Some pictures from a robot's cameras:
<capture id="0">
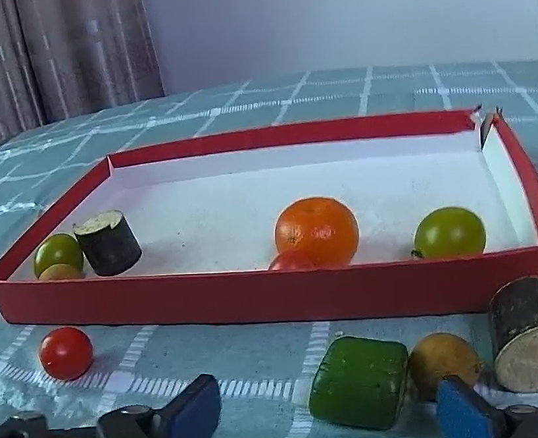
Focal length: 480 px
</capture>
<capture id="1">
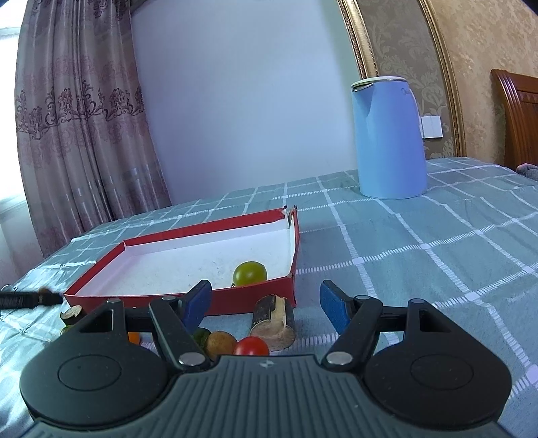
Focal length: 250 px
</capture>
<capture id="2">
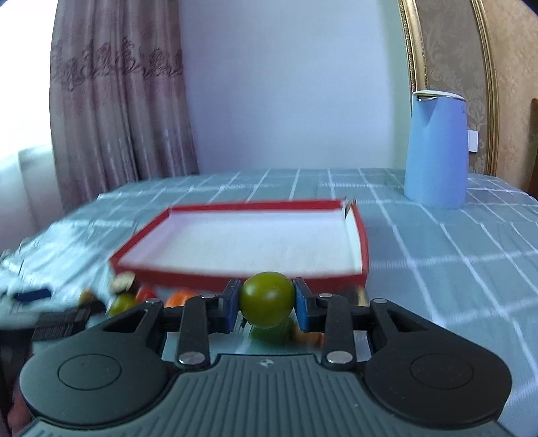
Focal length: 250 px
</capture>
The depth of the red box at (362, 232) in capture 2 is 30.0 cm.
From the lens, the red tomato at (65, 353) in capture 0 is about 21.5 cm away.
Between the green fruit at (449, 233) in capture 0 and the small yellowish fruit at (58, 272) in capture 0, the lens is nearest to the green fruit.
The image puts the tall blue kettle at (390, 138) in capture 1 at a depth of 39.5 cm.
